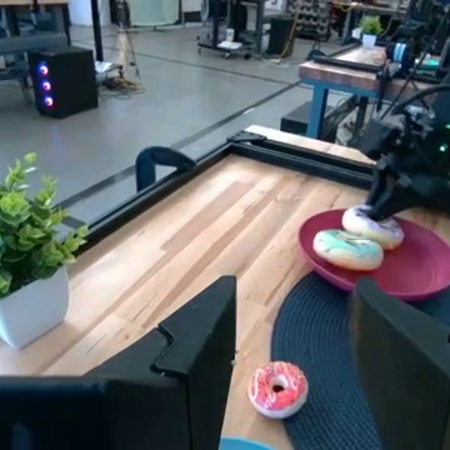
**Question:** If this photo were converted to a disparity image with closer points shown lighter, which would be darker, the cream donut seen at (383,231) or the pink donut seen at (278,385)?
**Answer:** The cream donut.

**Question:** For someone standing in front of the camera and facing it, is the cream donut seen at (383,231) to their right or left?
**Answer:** Left.

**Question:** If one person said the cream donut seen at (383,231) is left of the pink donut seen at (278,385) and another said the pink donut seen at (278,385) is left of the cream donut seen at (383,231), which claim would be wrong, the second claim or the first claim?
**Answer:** The first claim.

